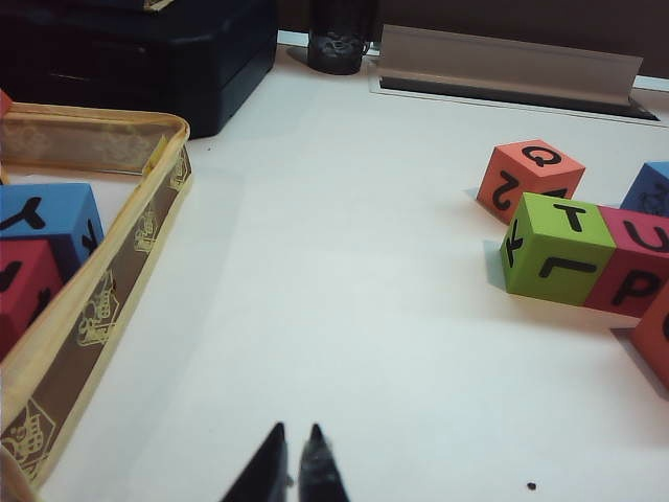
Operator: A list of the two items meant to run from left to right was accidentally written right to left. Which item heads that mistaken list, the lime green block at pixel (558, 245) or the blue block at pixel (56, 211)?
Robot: the lime green block
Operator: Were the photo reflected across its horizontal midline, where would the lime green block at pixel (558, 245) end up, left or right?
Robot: right
